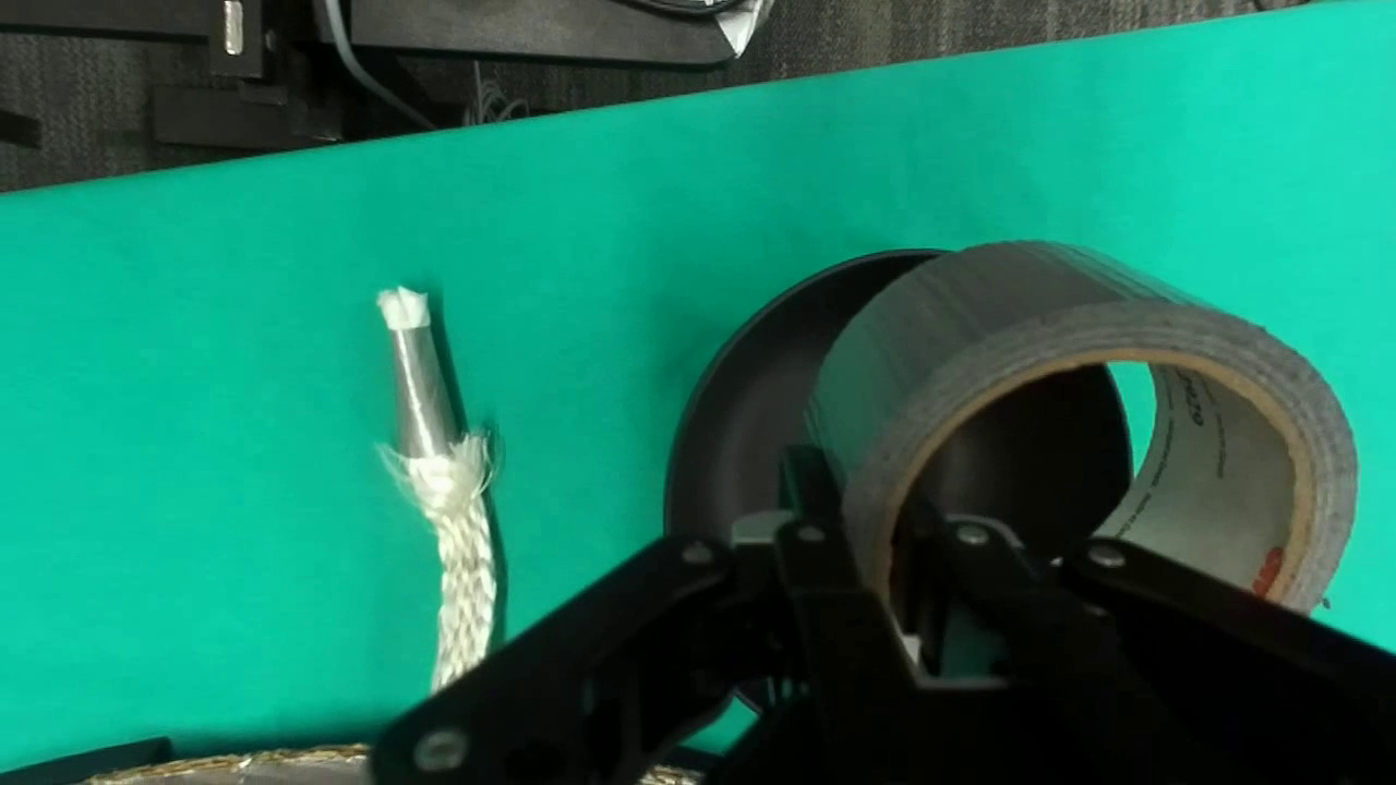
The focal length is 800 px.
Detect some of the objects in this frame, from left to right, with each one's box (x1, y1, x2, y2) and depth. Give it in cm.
1. white braided rope: [394, 434, 497, 692]; 30.1 cm
2. black bowl: [665, 250, 1132, 560]; 31.8 cm

